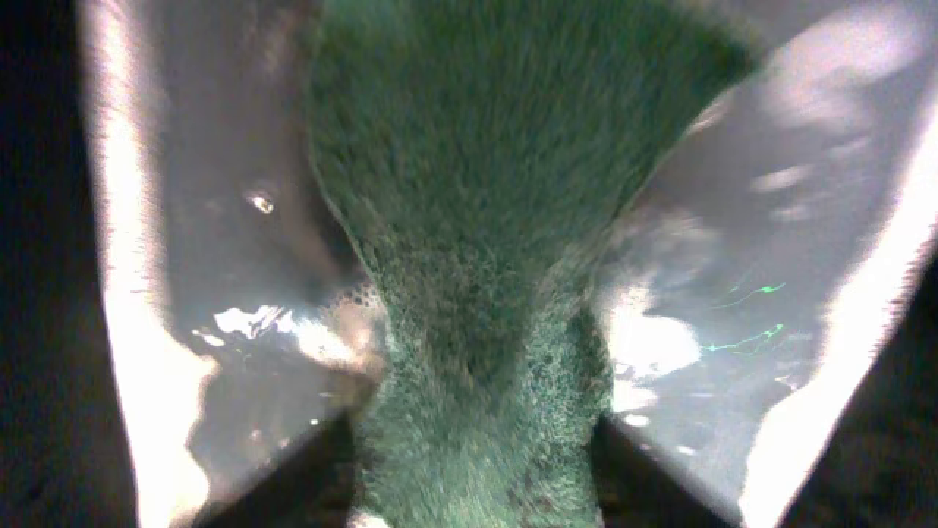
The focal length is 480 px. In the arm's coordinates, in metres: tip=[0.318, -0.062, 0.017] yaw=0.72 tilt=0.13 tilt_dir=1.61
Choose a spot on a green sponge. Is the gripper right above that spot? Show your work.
Green sponge: at (503, 109)
Going straight down, the gripper lands at: (462, 382)
Gap right in the picture: about 0.006 m
Gap up in the picture: about 0.061 m
Picture right, in the arm's axes = (cos(yaw), sin(yaw)) = (cos(0.72), sin(0.72)) = (0.752, 0.659)
Picture up, in the arm's axes = (-sin(yaw), cos(yaw)) = (-0.659, 0.752)
Move = gap right * picture right + gap up * picture up = 0.006 * (0.752, 0.659) + 0.061 * (-0.659, 0.752) = (-0.036, 0.050) m
Target = tip + move = (0.318, -0.062) + (-0.036, 0.050) = (0.282, -0.012) m
Distance to move = sqrt((-0.036)^2 + 0.050^2) = 0.062 m
Lined up (within 0.02 m)? 0.062 >= 0.02, so no
